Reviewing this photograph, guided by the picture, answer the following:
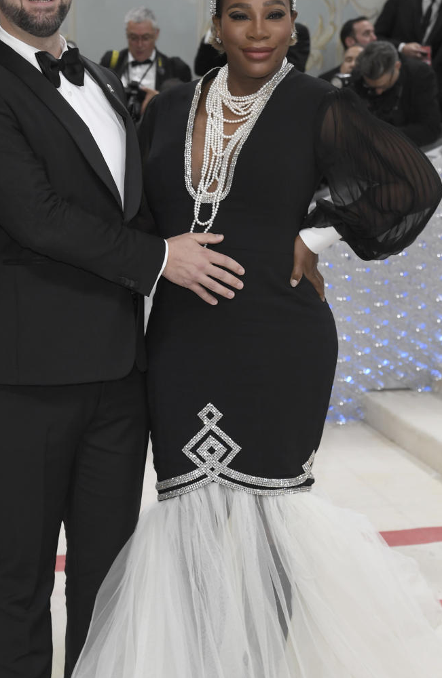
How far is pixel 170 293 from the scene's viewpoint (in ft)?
6.70

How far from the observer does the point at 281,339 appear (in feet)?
6.57

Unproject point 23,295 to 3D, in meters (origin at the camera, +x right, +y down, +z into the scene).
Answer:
(-0.36, -0.08, 1.86)

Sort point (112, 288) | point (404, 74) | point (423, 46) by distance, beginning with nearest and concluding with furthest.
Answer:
point (112, 288)
point (404, 74)
point (423, 46)

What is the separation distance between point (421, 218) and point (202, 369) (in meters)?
0.52

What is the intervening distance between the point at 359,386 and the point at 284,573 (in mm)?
3112

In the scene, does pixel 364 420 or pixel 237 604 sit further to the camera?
pixel 364 420

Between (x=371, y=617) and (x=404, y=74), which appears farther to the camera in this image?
(x=404, y=74)

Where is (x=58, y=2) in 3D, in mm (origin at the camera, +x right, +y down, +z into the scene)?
(-289, -600, 1843)

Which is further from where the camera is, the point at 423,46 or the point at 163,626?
the point at 423,46

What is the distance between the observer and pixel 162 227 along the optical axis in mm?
2061

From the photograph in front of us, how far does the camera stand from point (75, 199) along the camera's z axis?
1881mm

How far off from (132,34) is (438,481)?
118 inches

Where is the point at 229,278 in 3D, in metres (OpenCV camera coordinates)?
(0.02, -0.11, 1.89)

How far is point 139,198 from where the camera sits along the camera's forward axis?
1934 mm

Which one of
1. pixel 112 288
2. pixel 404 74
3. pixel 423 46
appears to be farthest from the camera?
pixel 423 46

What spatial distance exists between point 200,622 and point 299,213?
2.70 ft

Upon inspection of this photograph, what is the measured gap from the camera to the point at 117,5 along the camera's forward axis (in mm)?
7523

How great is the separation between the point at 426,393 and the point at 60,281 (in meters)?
3.48

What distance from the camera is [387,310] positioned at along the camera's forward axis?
5.08m

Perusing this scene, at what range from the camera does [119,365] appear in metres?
1.92

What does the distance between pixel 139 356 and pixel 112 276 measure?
0.72 ft

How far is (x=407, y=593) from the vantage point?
7.36 ft
